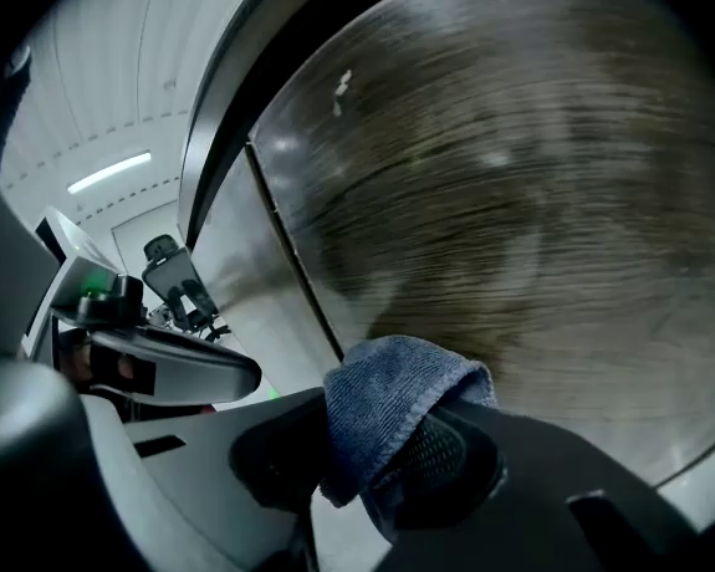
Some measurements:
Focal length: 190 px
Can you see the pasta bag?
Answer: Nope.
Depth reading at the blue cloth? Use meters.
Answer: 0.068
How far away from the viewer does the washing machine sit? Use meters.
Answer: Not in the image.
